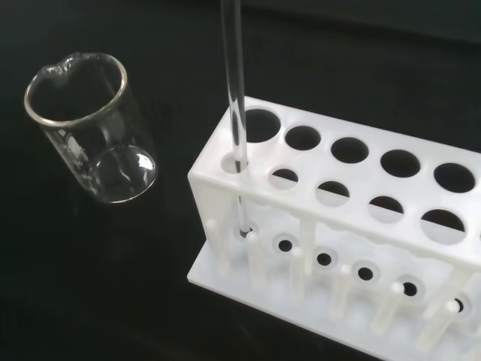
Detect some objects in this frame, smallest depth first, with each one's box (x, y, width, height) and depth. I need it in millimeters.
white test tube rack: [188, 97, 293, 264], 321 mm
clear glass beaker: [24, 53, 133, 150], 343 mm

